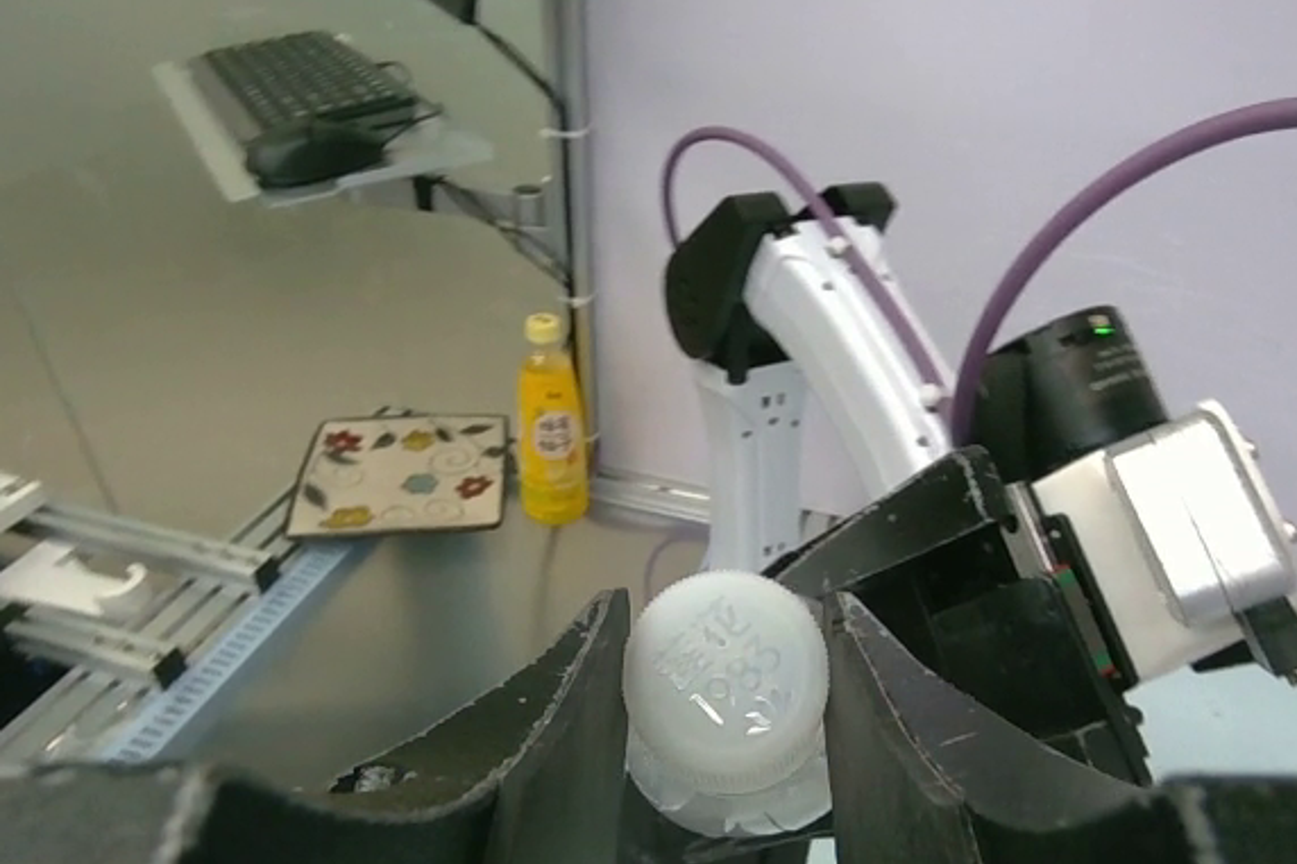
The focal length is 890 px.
Suppose a depth sensor's output is colored so far things are bright and near things are dark. Which of the white cap at 728,649 or the bottle at 552,416 shows up darker?

The white cap

First claim: the white cap at 728,649 is closer to the camera than the bottle at 552,416. Second claim: the bottle at 552,416 is closer to the camera than the white cap at 728,649. Which should be accepted, the second claim or the first claim?

The first claim

